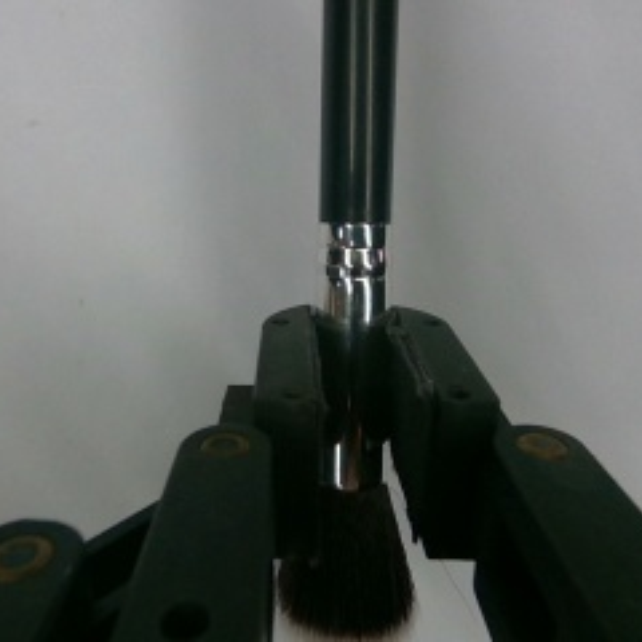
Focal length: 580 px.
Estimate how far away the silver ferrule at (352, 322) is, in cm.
8.8
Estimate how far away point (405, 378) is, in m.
0.085
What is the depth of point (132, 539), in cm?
6.7
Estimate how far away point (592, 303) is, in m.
0.156
